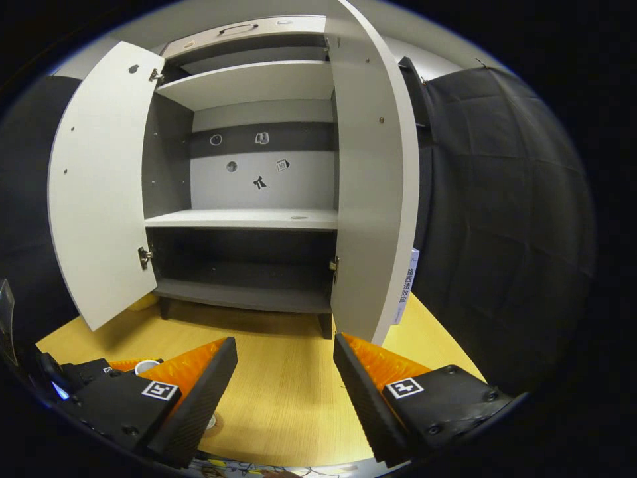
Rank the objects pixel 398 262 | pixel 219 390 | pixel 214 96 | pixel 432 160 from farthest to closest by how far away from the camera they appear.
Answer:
pixel 432 160 > pixel 214 96 > pixel 398 262 > pixel 219 390

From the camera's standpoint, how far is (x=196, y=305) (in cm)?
61.6

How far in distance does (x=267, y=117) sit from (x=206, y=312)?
0.76 m

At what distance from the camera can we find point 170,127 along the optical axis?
0.44m

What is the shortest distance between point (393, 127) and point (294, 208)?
0.53 m

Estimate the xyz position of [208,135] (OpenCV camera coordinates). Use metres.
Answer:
(-0.357, -0.411, 0.572)

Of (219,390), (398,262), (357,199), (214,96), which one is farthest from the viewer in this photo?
(214,96)

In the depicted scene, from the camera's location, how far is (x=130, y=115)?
25.6 cm

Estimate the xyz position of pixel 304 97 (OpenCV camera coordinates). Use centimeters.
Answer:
(-1.8, -52.7, 55.2)

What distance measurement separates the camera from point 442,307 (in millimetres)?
950

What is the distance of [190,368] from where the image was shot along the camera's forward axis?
8.1 centimetres

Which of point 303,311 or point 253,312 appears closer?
point 303,311

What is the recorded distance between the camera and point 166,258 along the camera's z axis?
1.666ft

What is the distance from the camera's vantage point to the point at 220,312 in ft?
1.98

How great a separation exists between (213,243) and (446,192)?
1117mm

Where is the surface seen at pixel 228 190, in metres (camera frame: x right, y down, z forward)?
(-0.289, -0.185, 0.636)

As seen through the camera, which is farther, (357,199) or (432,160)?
(432,160)

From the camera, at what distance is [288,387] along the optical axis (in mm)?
356

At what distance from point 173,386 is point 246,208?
65.3 cm

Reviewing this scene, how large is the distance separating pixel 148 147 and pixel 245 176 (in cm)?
32.9

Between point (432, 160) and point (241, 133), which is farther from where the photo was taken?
point (432, 160)

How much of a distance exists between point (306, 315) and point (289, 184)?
0.47 meters

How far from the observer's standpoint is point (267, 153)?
61.0cm
